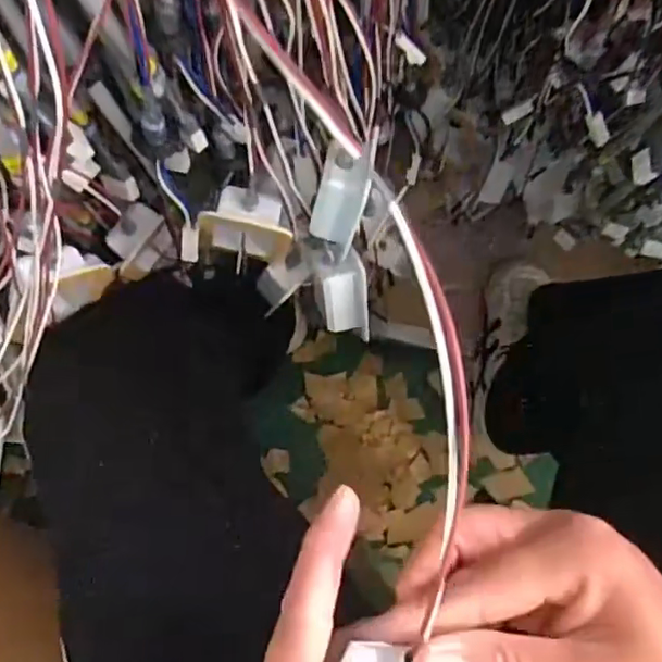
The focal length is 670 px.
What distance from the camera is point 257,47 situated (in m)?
0.403

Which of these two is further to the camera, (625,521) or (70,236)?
(625,521)

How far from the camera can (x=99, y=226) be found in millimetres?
520

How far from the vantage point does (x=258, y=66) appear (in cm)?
40.8

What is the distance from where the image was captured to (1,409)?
483 mm

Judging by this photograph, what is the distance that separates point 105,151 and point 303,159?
0.132m

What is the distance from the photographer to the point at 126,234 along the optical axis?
19.66 inches

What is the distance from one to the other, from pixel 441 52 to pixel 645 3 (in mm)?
318

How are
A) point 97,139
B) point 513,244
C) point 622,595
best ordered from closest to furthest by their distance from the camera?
point 622,595 → point 97,139 → point 513,244

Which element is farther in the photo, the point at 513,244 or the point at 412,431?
the point at 412,431

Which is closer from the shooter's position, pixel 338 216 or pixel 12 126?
pixel 12 126

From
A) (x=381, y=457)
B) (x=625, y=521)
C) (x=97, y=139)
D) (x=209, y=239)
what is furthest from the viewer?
(x=381, y=457)

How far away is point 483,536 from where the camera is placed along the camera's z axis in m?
0.241

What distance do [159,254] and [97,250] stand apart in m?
0.055

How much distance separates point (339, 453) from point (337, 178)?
2.054 feet

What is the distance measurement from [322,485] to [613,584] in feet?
2.497

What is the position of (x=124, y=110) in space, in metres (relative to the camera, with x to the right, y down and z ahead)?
(-0.122, -0.130, 0.395)

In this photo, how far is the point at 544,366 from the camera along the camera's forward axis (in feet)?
2.413

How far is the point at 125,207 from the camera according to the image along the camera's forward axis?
0.497 m

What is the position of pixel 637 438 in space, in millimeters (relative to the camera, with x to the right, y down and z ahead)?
(298, 105, 642)

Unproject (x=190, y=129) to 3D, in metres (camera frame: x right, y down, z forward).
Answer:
(-0.087, -0.125, 0.415)

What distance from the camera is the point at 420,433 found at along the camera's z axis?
3.185 feet

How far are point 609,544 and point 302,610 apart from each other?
0.105m
